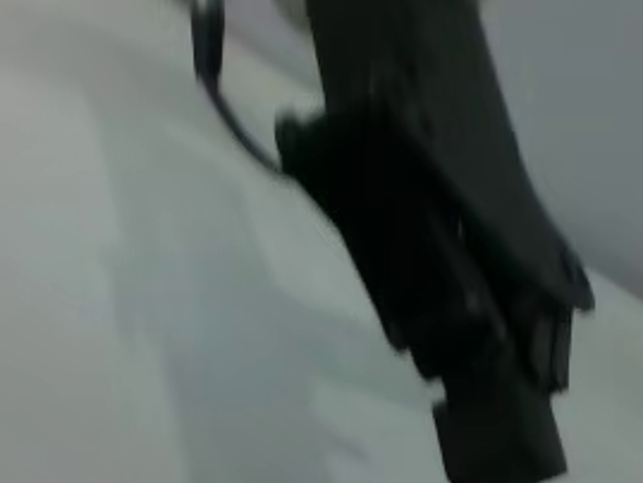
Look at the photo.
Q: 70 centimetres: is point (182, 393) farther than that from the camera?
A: no
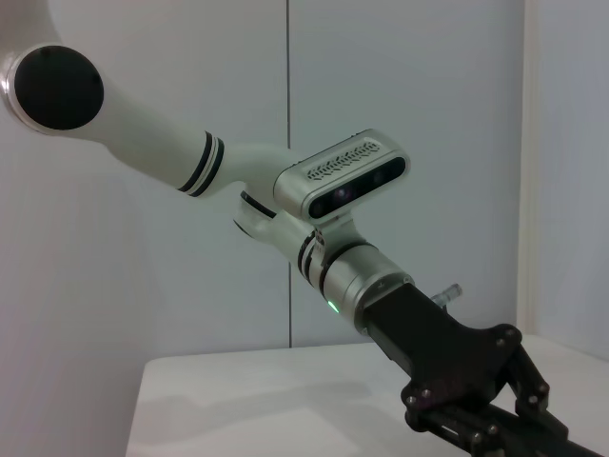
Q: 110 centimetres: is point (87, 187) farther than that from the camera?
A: no
